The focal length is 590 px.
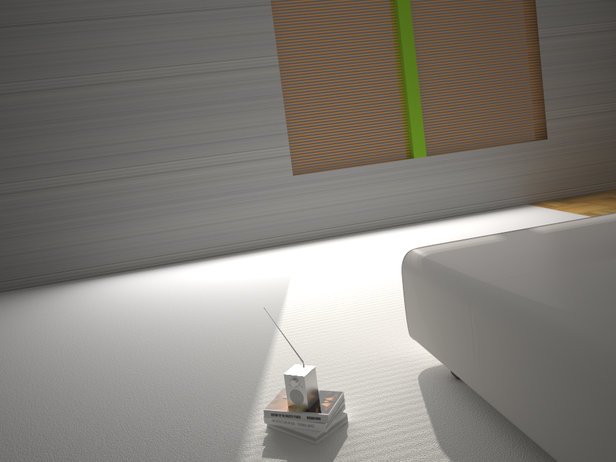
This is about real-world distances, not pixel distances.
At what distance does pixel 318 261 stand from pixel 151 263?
65.1 inches

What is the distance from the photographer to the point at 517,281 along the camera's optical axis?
2.10 meters

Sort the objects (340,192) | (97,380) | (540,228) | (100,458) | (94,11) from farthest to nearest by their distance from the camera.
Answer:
(340,192) > (94,11) > (97,380) > (540,228) > (100,458)

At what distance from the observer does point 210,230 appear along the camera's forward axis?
18.6ft

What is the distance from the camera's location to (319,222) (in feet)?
19.3

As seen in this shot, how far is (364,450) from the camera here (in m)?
2.15

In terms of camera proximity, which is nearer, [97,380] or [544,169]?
[97,380]

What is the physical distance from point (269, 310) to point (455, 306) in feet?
5.96

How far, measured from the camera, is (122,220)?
548cm

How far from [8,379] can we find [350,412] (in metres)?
1.96

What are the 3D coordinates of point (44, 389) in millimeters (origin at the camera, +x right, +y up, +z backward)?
(-1324, -790, -3060)

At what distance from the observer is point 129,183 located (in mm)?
5439

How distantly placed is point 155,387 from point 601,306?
6.63 feet

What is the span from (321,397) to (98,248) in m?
3.70

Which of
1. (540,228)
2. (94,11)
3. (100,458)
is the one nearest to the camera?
(100,458)

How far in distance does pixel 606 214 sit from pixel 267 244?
3.42 metres

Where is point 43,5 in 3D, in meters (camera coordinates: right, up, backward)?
(-2.32, 1.97, -5.05)

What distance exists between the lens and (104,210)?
5.43 meters

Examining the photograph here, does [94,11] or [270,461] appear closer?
[270,461]

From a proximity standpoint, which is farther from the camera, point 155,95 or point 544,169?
point 544,169

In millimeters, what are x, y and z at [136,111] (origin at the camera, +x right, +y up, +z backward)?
(-1574, 1092, -5356)

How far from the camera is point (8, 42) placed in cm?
504

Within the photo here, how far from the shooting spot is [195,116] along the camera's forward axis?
5473 millimetres
